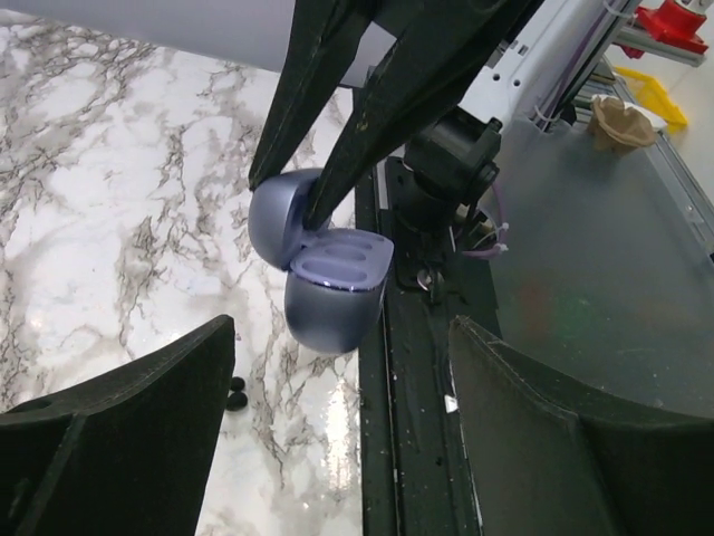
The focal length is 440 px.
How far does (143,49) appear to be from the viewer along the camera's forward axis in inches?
22.20

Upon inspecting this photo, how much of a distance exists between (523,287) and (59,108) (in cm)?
55.0

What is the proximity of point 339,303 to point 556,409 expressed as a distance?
0.199ft

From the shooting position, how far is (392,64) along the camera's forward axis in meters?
0.111

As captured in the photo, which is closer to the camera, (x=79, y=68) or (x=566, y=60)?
(x=79, y=68)

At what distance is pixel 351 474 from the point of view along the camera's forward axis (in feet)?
1.105

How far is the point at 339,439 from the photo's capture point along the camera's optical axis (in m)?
0.350

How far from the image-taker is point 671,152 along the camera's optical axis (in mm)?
801

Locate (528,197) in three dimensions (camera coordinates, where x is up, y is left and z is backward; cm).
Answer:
(10.5, -23.1, -59.8)

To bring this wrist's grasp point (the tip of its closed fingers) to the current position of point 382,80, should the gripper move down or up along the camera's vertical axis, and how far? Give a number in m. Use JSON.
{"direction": "up", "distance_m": 0.069}

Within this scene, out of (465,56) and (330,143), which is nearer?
(465,56)

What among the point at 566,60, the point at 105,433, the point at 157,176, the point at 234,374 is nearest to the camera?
the point at 105,433

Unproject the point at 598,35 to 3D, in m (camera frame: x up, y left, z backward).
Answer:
(0.339, -0.340, -0.615)

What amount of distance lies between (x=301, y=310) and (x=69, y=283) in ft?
1.091

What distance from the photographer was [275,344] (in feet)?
1.252

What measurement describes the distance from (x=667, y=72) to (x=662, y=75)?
0.031 meters

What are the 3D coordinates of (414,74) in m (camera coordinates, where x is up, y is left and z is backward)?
(0.051, -0.014, -0.112)

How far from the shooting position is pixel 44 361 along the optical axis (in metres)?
0.323

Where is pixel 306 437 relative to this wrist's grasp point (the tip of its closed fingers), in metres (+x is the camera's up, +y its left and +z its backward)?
(-0.110, 0.036, -0.195)

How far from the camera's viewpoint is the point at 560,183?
2.100ft

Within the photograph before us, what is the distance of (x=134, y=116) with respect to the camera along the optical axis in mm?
491

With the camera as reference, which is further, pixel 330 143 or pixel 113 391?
pixel 330 143

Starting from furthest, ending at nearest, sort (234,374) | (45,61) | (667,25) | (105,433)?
(667,25) → (45,61) → (234,374) → (105,433)

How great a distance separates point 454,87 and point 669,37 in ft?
4.353

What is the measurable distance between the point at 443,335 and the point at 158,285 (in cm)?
27.0

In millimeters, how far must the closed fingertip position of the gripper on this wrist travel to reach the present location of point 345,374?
244

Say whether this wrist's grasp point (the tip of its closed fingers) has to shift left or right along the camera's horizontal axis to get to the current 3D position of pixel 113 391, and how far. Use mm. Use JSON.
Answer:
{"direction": "left", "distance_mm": 42}
